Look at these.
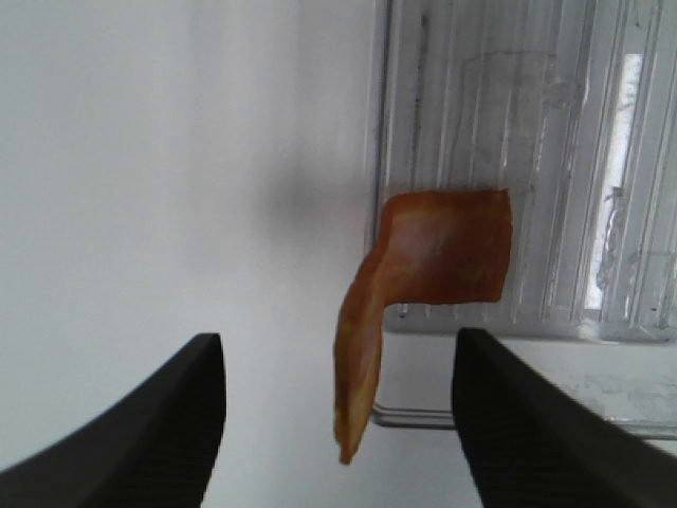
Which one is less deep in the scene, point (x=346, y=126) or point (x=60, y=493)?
point (x=60, y=493)

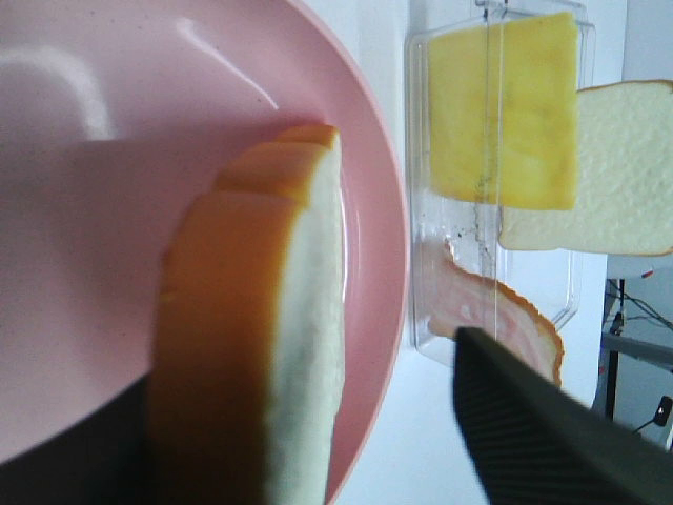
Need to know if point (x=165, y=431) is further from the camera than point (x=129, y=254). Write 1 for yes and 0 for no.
0

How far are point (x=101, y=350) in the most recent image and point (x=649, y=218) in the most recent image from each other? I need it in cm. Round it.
29 cm

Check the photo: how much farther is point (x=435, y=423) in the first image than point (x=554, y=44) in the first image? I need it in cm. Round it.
3 cm

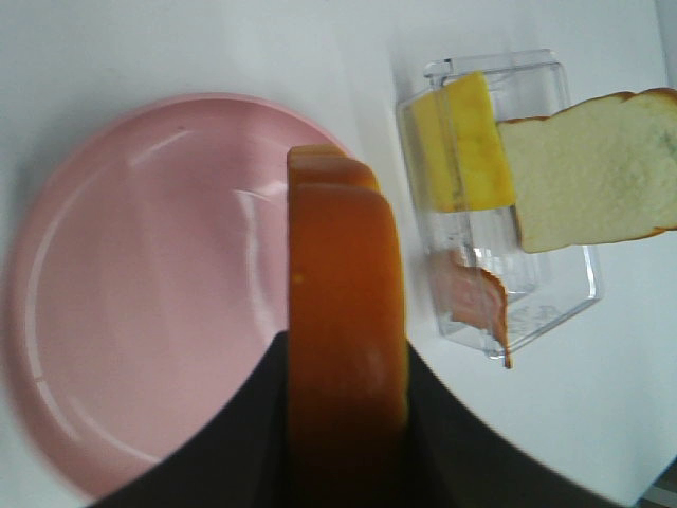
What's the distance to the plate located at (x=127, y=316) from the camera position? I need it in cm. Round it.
26 cm

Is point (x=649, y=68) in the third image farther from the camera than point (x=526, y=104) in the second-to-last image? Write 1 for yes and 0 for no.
1

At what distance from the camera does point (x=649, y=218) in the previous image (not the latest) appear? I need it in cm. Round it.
30 cm

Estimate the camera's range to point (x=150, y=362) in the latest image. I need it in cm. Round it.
26 cm

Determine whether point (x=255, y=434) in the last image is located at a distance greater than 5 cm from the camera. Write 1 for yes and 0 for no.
1

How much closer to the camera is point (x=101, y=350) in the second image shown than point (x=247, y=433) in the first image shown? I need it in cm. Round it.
6 cm

